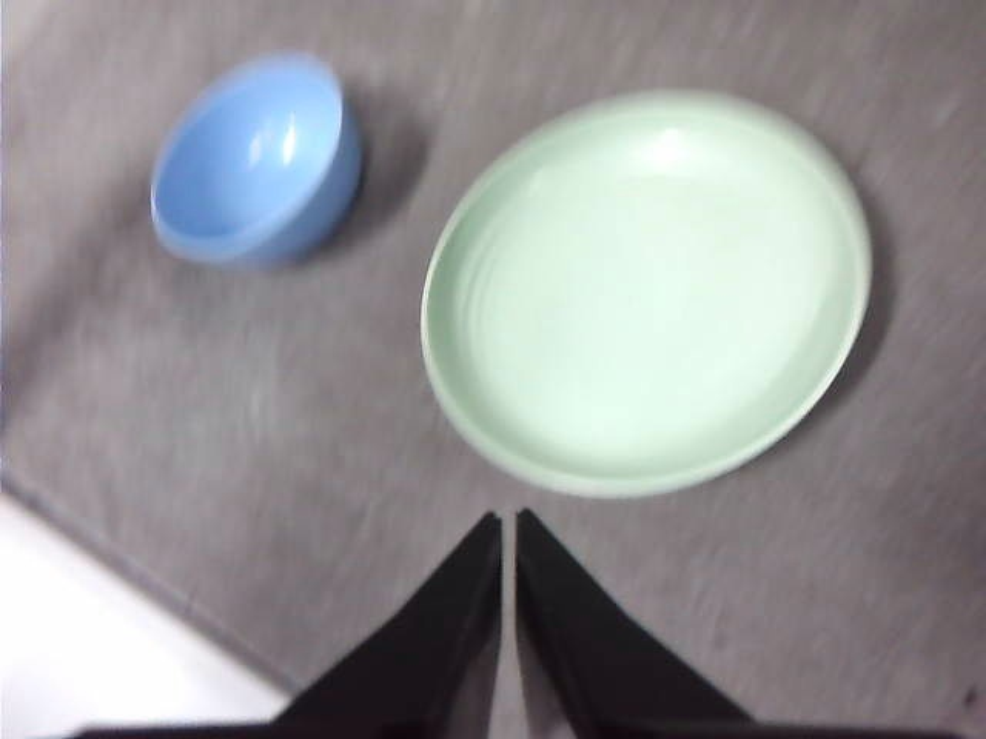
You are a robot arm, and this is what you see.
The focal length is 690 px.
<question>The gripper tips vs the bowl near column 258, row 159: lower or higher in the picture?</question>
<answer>The gripper tips are lower in the picture.</answer>
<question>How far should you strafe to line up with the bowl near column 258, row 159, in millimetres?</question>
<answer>Approximately 165 millimetres to the left.</answer>
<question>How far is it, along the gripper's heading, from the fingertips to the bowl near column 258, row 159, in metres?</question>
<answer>0.381 metres forward.</answer>
